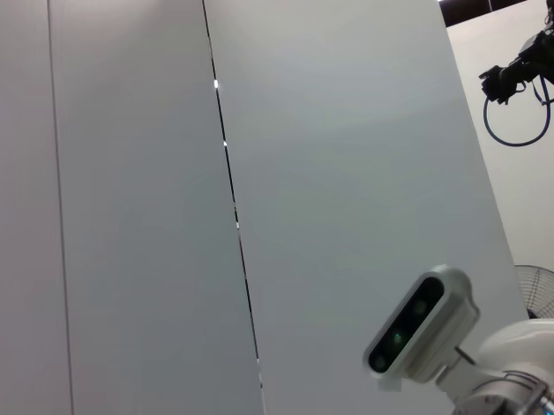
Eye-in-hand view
- point <542, 279> vs point <378, 171> farther: point <542, 279>
- point <209, 205> z distance from camera: 88 cm
- nearest to cam (point <255, 97>|point <26, 309>): point <26, 309>
